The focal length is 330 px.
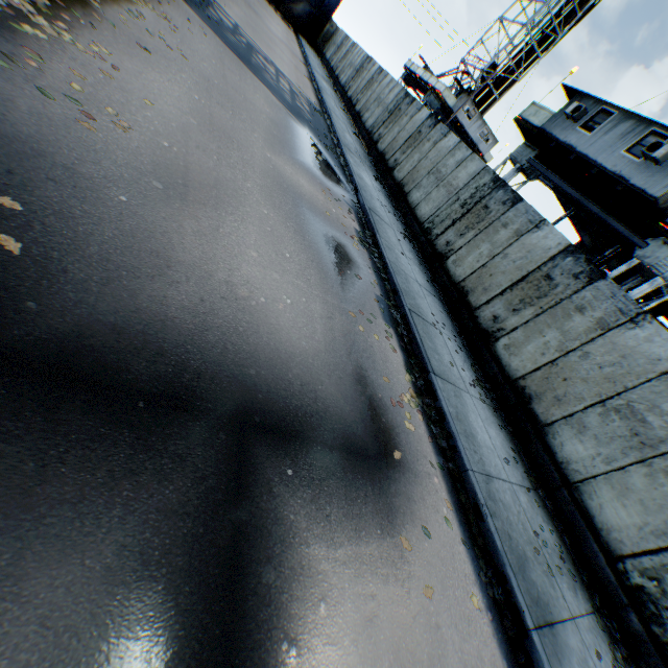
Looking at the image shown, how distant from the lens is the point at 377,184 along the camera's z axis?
48.7 feet

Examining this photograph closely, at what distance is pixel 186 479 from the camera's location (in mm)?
2406

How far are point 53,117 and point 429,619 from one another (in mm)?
6409

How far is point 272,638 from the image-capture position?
7.26 feet

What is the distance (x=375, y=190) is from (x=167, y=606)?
1403 centimetres

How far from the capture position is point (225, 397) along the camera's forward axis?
305 cm

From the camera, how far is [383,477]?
3.94 m

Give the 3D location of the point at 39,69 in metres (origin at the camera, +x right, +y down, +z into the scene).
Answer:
(-3.41, -3.06, 3.86)

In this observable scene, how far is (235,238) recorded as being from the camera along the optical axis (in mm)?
4680

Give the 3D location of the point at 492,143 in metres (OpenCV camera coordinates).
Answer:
(17.21, -20.73, 36.34)

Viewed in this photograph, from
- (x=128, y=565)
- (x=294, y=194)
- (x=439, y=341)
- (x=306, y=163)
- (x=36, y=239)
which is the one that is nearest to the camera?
(x=128, y=565)

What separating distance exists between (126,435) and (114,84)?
5271 millimetres

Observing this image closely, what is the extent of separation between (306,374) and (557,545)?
18.0 feet

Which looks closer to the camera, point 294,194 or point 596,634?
point 596,634

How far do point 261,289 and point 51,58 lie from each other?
12.5 feet

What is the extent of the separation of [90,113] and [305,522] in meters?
5.21

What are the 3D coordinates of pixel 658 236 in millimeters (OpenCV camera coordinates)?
(11196, -3372, 11539)

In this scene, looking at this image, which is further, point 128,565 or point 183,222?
point 183,222

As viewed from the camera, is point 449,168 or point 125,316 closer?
point 125,316

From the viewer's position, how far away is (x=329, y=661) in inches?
93.4

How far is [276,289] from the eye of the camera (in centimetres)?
465

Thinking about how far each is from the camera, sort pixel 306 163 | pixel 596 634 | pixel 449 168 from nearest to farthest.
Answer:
pixel 596 634 < pixel 306 163 < pixel 449 168

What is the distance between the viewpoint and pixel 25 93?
349cm
